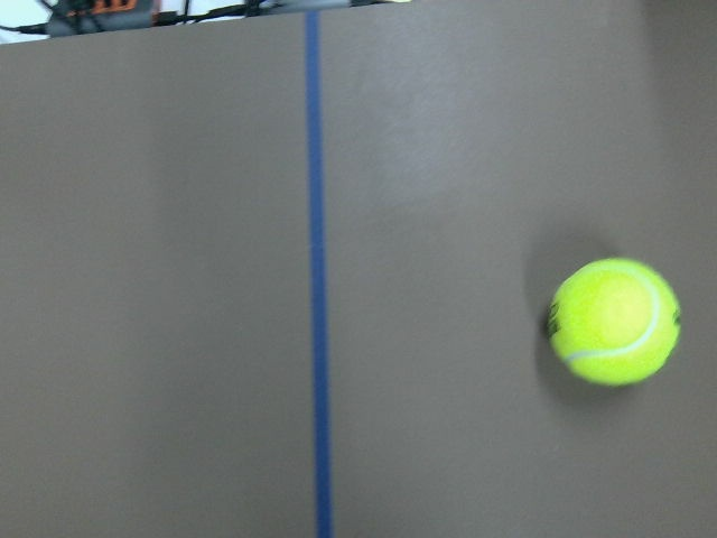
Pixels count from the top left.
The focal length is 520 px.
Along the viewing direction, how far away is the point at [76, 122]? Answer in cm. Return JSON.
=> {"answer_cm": 37.7}
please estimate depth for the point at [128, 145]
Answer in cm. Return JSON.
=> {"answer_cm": 37.3}
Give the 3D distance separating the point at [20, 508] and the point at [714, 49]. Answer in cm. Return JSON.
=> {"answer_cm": 57.0}
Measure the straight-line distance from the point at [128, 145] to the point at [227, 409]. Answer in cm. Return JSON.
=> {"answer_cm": 20.1}
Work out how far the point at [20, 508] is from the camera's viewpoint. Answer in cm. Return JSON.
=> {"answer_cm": 34.2}
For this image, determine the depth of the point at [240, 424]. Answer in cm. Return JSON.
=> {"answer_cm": 34.4}
